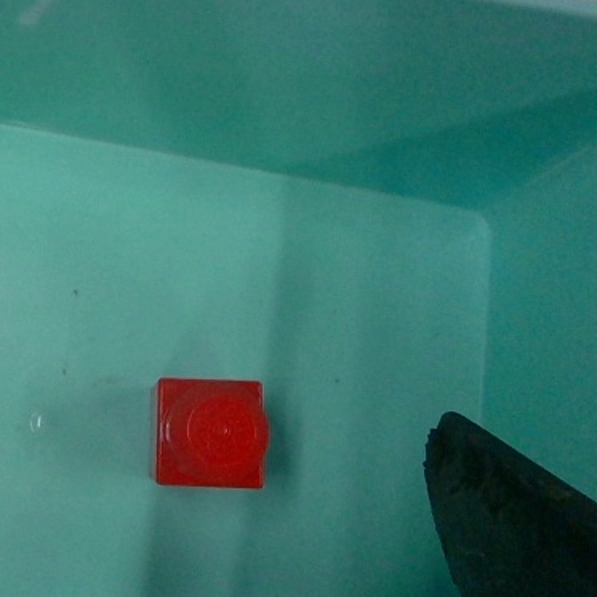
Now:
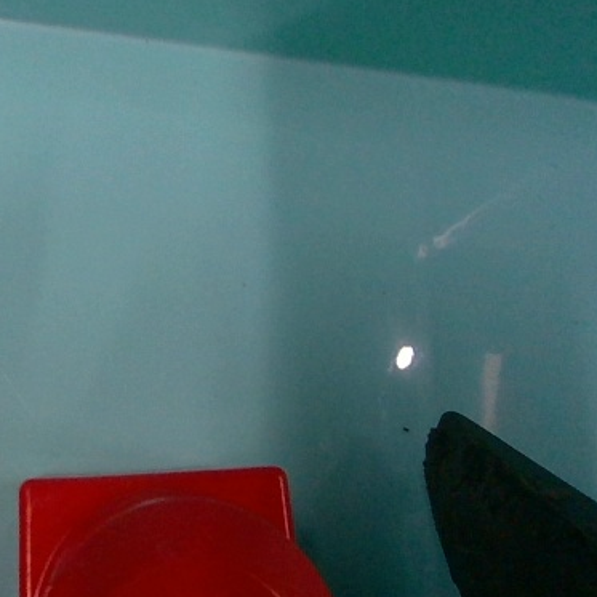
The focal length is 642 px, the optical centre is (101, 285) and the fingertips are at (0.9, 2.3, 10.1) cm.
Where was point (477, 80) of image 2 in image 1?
[404, 195]
